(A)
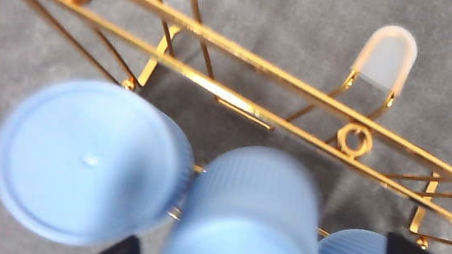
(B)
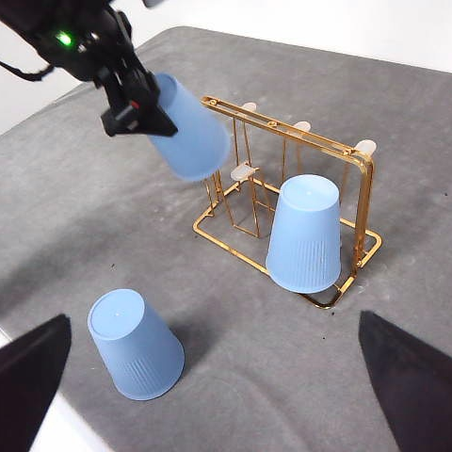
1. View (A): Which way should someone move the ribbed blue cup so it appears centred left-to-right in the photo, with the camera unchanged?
right
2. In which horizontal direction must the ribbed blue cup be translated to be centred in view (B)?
right
